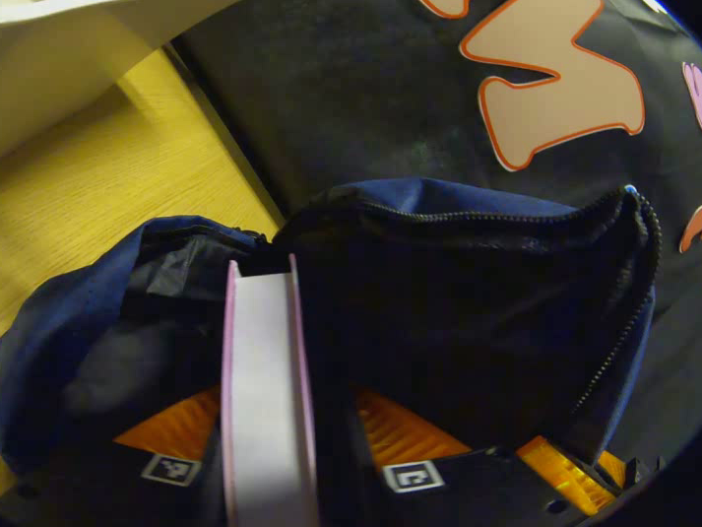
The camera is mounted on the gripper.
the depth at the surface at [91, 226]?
Around 157 millimetres.
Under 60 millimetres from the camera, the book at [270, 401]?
no
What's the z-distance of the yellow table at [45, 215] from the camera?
The yellow table at [45, 215] sits about 122 millimetres away.
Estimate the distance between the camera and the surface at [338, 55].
Approximately 282 millimetres.
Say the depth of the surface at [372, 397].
The camera is 122 millimetres from the surface at [372, 397].
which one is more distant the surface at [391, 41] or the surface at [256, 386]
The surface at [391, 41] is deeper.
